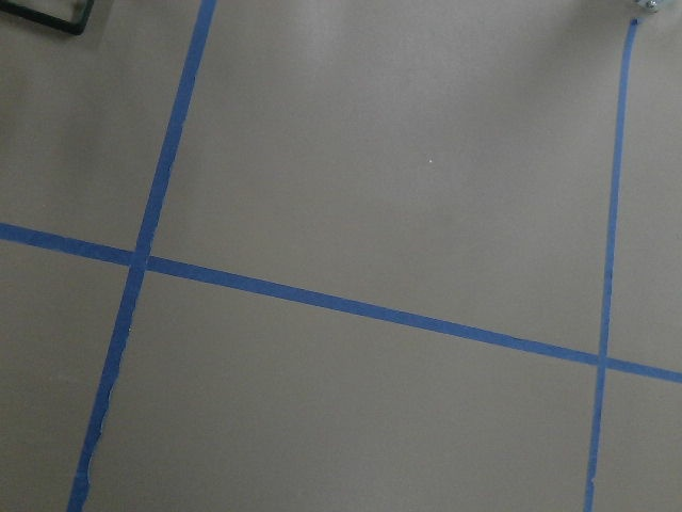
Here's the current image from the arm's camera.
Which would the camera see as farther away: the spot at pixel (538, 92) or the spot at pixel (231, 481)? Format: JSON
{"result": "spot at pixel (538, 92)"}
What's the camera's distance to the spot at pixel (246, 201)? In cm, please. Round it. Format: JSON
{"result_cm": 36}
What's the depth to the spot at pixel (425, 40)? In cm, please. Round it. Format: JSON
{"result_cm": 42}
If you measured straight from the spot at pixel (481, 237) to the spot at pixel (425, 40) with a ruler, what would you get? In cm, please. Round it. Format: JSON
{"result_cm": 17}
depth from camera for the spot at pixel (343, 206)
In cm, please. Round it. Format: JSON
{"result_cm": 38}
From the camera, how far is the spot at pixel (481, 237)? In cm, please. Round it. Format: JSON
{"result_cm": 42}
If I'm looking through this camera, how far away is the spot at pixel (248, 316)? In cm, please. Round it. Format: JSON
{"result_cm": 35}
